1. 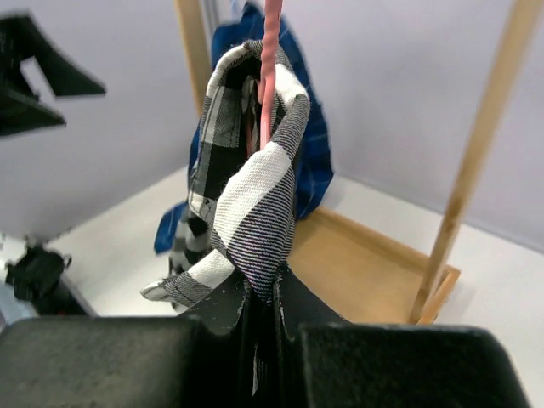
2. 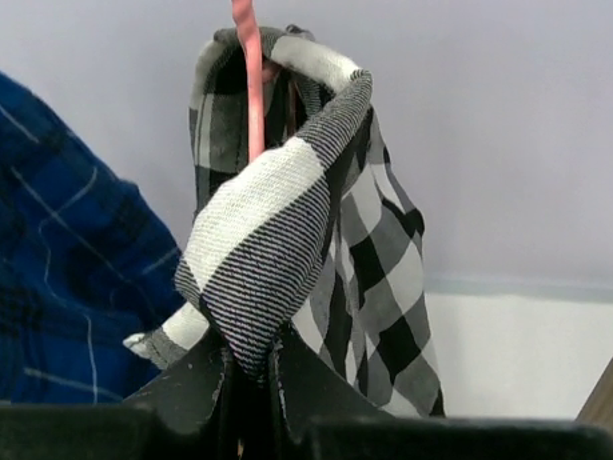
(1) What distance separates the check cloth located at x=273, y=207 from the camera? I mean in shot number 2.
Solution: 11.0 centimeters, roughly.
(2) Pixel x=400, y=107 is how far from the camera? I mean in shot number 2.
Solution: I'd estimate 56.5 centimeters.
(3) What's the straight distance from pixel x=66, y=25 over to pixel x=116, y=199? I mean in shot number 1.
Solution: ~48.0 centimeters
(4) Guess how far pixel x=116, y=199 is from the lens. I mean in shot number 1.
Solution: Approximately 103.1 centimeters.
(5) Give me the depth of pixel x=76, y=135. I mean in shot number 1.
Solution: Its depth is about 87.0 centimeters.
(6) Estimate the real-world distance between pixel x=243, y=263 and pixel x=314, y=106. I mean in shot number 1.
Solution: I get 72.4 centimeters.
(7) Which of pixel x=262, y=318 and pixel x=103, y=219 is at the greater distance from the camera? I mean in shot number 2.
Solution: It's pixel x=103, y=219.
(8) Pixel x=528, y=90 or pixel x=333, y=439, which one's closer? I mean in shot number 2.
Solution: Should be pixel x=333, y=439.
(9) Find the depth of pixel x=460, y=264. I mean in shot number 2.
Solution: Looks like 71.9 centimeters.
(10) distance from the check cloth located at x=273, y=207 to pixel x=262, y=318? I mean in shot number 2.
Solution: Around 2.4 centimeters, point to point.
